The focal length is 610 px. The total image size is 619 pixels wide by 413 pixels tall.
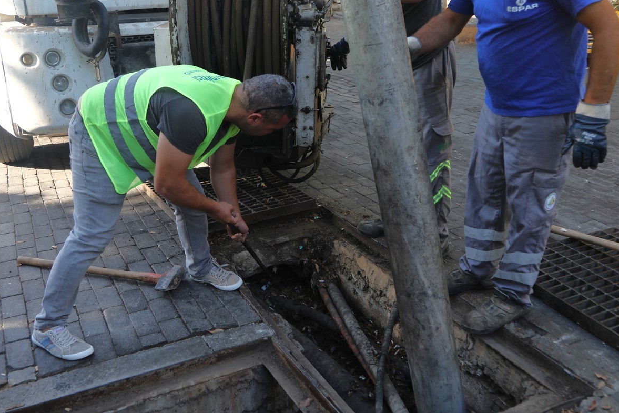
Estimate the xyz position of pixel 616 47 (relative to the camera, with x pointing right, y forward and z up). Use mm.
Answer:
(1255, 2529, 653)

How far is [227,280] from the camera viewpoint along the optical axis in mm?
3607

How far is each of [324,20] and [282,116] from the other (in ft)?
4.70

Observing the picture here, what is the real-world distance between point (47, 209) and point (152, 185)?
0.89 meters

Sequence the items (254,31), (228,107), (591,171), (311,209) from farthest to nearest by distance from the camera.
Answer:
(591,171) > (311,209) > (254,31) > (228,107)

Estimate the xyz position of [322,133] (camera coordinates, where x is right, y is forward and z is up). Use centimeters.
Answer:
(9, 447, 54)

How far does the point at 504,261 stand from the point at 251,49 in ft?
6.43

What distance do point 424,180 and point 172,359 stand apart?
4.93ft

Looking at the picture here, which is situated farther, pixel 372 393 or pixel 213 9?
pixel 213 9

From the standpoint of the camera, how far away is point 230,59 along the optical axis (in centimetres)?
395

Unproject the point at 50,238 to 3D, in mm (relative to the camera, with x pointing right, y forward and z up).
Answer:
(-1844, 4255, -228)

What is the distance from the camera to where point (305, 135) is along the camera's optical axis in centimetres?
401

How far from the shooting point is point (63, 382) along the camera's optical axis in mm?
2788

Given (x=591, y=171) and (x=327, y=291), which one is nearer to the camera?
(x=327, y=291)

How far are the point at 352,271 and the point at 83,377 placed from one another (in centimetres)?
189

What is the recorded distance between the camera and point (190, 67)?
2956 mm

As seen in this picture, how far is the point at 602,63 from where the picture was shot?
2.56 metres

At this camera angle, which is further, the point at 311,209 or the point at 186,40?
the point at 311,209

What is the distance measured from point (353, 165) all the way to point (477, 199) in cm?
246

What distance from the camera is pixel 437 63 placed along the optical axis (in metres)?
3.62

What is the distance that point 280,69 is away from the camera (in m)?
3.87

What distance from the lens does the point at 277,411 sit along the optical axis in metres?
3.07

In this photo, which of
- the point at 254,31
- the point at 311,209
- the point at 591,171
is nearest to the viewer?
the point at 254,31
